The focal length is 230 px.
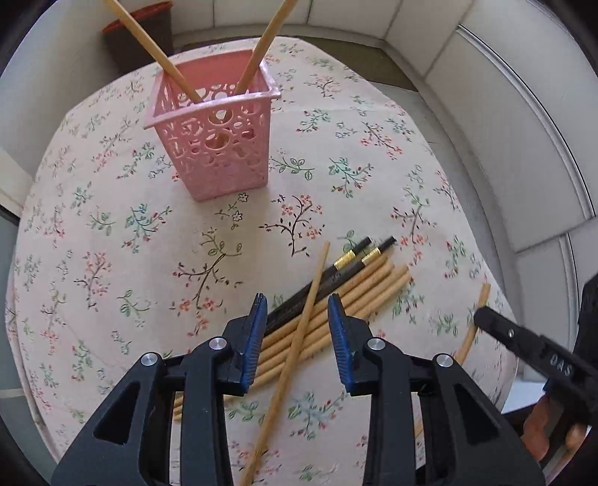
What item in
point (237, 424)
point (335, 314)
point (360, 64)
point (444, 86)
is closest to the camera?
point (335, 314)

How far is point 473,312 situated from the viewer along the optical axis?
19.6 centimetres

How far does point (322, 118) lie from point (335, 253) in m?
0.161

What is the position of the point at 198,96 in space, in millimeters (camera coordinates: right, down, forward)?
(-73, -108, 131)

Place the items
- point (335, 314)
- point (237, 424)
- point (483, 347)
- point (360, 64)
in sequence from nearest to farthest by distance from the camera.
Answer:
1. point (335, 314)
2. point (237, 424)
3. point (483, 347)
4. point (360, 64)

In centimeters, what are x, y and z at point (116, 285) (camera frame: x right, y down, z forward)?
(-15.9, 3.5, 15.3)

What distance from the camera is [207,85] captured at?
0.455 feet

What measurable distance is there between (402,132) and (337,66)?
5.93 inches

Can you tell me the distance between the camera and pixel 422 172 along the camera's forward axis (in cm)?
23.8

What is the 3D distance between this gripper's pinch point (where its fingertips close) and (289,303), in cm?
4.2

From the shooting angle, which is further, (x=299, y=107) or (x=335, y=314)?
(x=299, y=107)

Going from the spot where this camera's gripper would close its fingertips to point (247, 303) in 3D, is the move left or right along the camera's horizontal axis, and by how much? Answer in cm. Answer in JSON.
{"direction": "left", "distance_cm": 3.9}

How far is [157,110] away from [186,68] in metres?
0.055

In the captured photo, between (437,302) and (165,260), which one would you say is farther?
(437,302)

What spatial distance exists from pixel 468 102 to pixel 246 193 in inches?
31.49

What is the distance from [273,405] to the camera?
14.6 centimetres

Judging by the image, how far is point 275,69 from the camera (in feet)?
0.826

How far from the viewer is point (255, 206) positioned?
19.3cm

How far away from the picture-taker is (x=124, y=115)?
7.93 inches

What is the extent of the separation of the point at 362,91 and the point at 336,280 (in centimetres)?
27.4

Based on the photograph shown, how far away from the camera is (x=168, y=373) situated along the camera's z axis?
2.46 inches

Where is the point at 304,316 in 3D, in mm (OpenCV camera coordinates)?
(4, 54, 167)

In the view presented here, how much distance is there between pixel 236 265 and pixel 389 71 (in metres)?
1.069

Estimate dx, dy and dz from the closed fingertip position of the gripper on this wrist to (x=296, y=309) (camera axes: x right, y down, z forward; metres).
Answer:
(-0.002, 0.015, 0.039)

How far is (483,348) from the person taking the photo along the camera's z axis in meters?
0.184

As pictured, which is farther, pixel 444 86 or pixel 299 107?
pixel 444 86

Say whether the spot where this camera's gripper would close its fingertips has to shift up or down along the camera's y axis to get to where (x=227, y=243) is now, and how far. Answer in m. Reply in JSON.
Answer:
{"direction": "up", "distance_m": 0.036}
